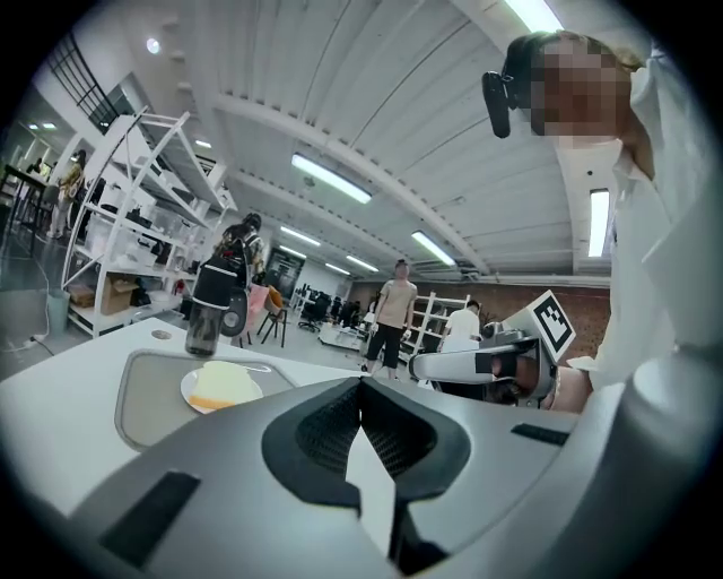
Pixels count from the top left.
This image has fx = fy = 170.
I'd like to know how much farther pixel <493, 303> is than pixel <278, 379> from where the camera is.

2.73 m.

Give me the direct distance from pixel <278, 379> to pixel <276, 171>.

3.62 m.

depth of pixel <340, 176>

2.03 m.

